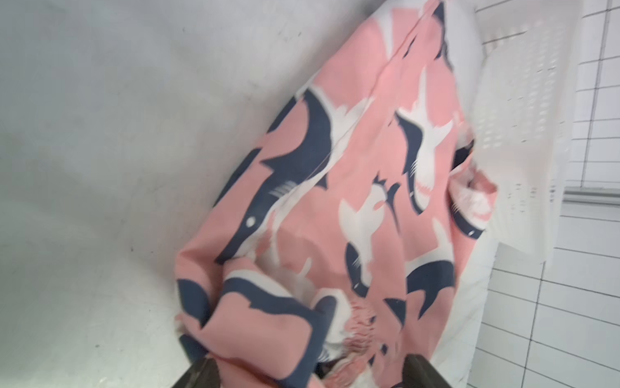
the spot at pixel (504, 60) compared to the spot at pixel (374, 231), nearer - The spot at pixel (374, 231).
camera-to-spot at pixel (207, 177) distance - 0.135 m.
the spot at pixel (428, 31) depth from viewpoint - 0.204 m.
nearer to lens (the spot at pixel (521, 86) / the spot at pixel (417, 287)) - The spot at pixel (417, 287).
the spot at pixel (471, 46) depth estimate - 0.406 m.
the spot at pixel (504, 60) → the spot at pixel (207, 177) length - 0.456 m.
